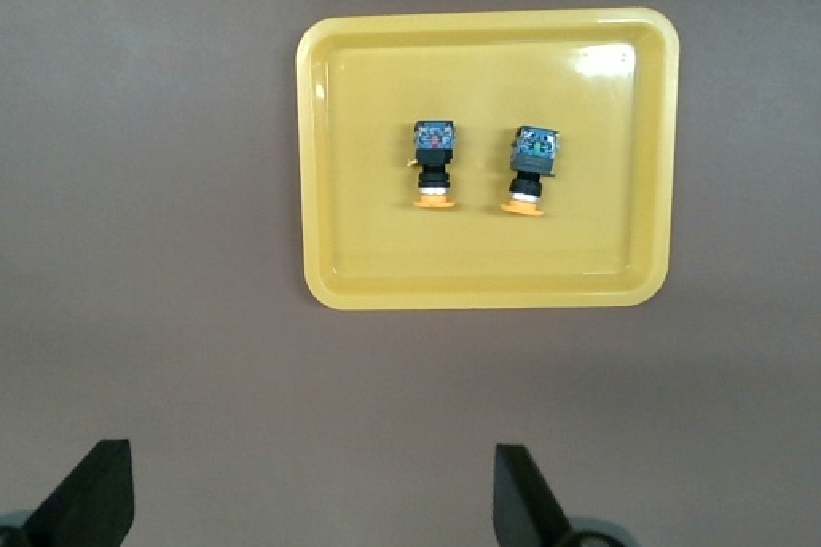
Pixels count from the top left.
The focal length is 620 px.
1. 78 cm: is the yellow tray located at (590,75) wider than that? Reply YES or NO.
NO.
